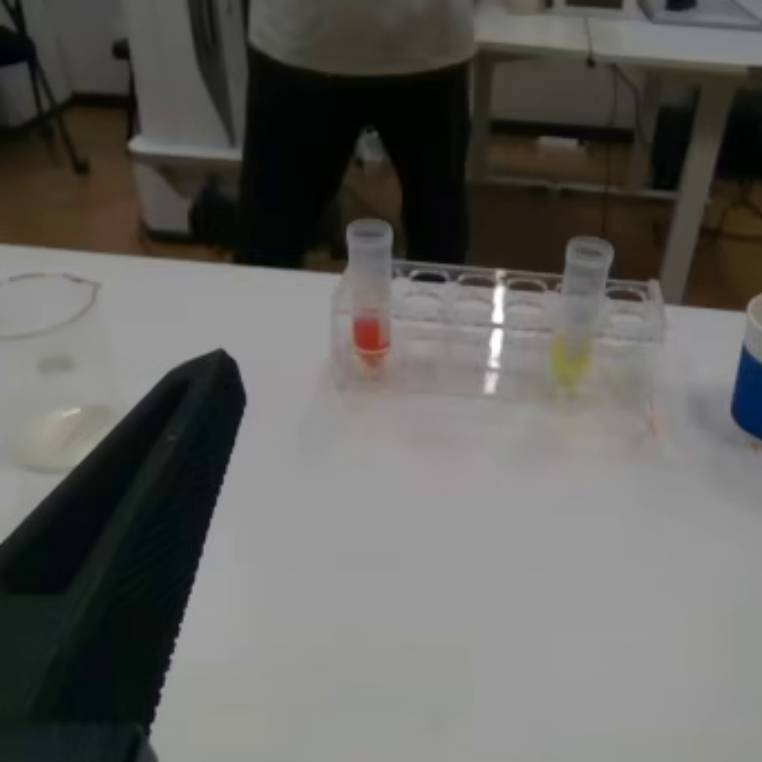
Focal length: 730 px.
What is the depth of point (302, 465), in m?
0.487
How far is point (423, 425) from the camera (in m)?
0.524
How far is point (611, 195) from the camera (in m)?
2.795
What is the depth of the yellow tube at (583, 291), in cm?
55.1
